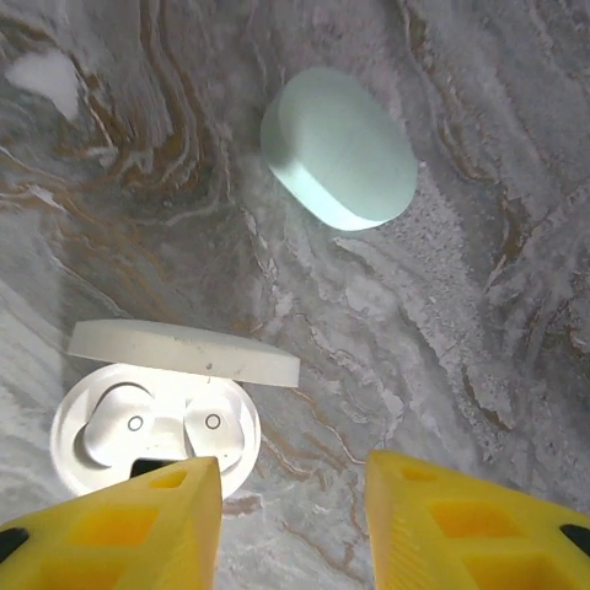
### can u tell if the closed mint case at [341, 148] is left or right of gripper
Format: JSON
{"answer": "right"}

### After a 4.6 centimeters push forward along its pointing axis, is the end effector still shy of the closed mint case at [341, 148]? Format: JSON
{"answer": true}

